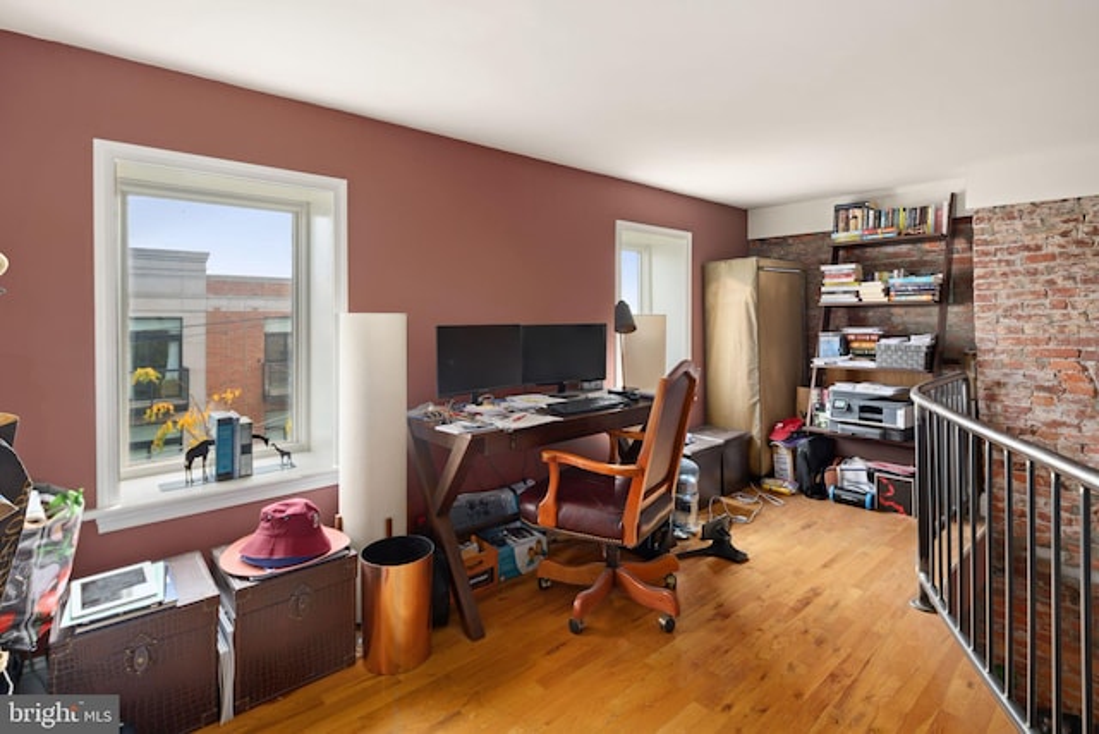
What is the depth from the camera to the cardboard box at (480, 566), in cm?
291.8
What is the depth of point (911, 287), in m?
4.234
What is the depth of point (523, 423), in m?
2.744
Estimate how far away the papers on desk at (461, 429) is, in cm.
260.2
